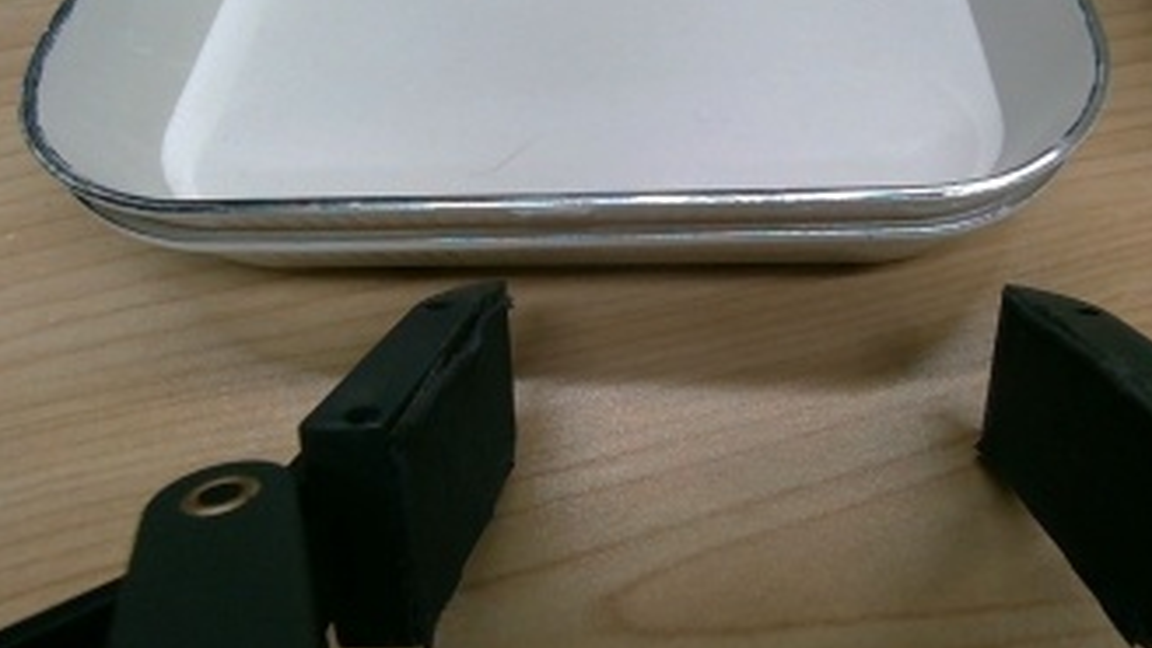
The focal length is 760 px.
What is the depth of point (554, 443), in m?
0.105
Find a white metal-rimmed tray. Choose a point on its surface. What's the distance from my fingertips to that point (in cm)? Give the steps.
Where the fingertips would meet: at (744, 342), depth ≈ 11.4 cm
White metal-rimmed tray: at (376, 64), depth ≈ 13.7 cm
Forward = object depth - fingertip depth = 13.7 - 11.4 = 2.3 cm
Right of the fingertips ≈ -6.4 cm
Down from the fingertips ≈ -4.8 cm
Distance = √(forward² + right² + down²) = √(2.3² + (-6.4)² + (-4.8)²) = 8.3 cm
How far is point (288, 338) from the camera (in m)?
0.112
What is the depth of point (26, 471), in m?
0.102
